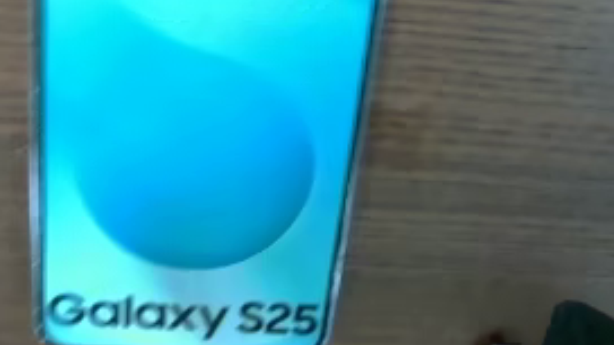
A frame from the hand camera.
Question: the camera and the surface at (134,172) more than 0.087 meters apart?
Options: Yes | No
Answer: Yes

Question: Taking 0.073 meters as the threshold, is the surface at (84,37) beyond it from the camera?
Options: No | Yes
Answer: Yes

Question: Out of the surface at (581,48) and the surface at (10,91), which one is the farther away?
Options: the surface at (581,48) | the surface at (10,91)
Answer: the surface at (581,48)

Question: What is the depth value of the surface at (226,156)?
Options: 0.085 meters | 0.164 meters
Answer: 0.164 meters

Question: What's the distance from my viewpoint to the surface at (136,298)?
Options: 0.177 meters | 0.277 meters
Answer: 0.177 meters

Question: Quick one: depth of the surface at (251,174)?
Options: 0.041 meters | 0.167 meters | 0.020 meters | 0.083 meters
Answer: 0.167 meters

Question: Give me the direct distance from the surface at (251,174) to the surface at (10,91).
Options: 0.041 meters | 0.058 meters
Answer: 0.058 meters

